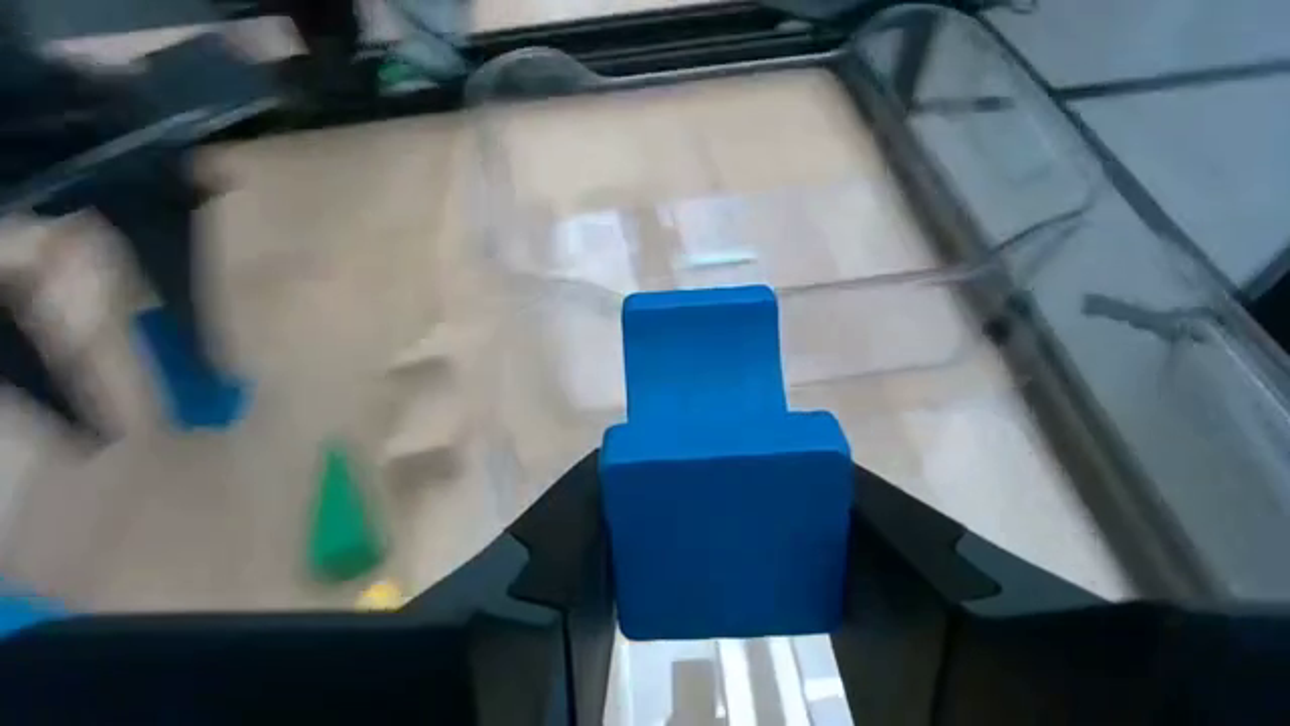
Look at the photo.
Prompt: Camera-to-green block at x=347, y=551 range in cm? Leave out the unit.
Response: 26.5

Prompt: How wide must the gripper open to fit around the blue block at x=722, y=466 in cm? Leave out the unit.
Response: 3.0

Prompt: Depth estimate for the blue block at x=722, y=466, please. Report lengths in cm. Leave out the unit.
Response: 7.8

